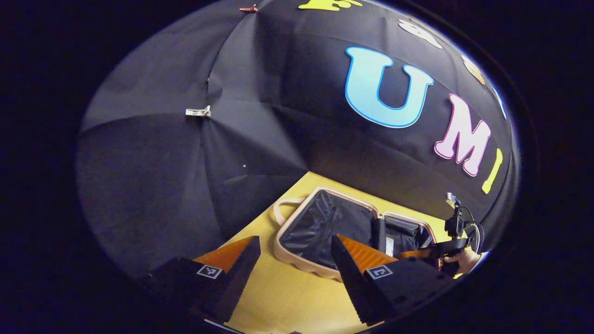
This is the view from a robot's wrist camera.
Does the spot at pixel (x=245, y=234) appear deeper in the image than the spot at pixel (x=410, y=183)? Answer yes or no.
No
Tell me the distance from the viewpoint to the spot at pixel (x=390, y=218). (Unit: m) Answer in a sentence.
Measured from the camera, the spot at pixel (x=390, y=218) is 0.381 metres away.
depth of the spot at pixel (x=383, y=234)
(Unit: m) Answer in a sentence.
The z-distance from the camera to the spot at pixel (x=383, y=234) is 0.307 metres.
which one is more distant the spot at pixel (x=377, y=136) or the spot at pixel (x=314, y=215)
Answer in a sentence.
Of the pair the spot at pixel (x=377, y=136) and the spot at pixel (x=314, y=215), the one farther out is the spot at pixel (x=377, y=136).
distance from camera to the spot at pixel (x=360, y=87)? (Unit: m) Answer in a sentence.
The spot at pixel (x=360, y=87) lies at roughly 0.363 metres from the camera.
Judging from the image, how far is the spot at pixel (x=314, y=215) from the spot at pixel (x=383, y=234)? (Unit: m) Answer in a sentence.
The distance separating the spot at pixel (x=314, y=215) and the spot at pixel (x=383, y=234) is roughly 0.201 metres.
How much distance lies between the spot at pixel (x=390, y=218) and the spot at pixel (x=377, y=136), point to point? (Unit: m) Answer in a sentence.
The straight-line distance between the spot at pixel (x=390, y=218) and the spot at pixel (x=377, y=136) is 0.311 metres.
